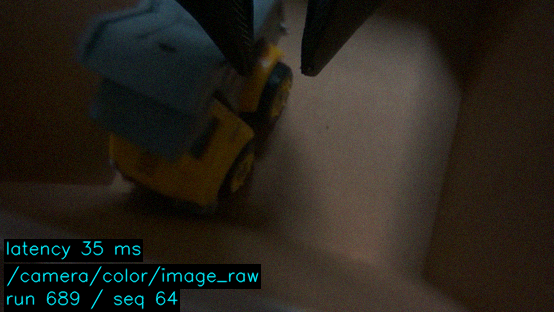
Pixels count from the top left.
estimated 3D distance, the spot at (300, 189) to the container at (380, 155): 1.9 in
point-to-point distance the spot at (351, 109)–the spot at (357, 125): 0.4 in
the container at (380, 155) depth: 6.1 in
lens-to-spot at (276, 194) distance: 6.1 in
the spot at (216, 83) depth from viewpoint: 3.7 in
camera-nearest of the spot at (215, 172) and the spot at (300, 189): The spot at (215, 172)
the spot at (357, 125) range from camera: 6.2 in
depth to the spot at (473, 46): 6.1 in
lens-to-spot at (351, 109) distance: 6.3 in
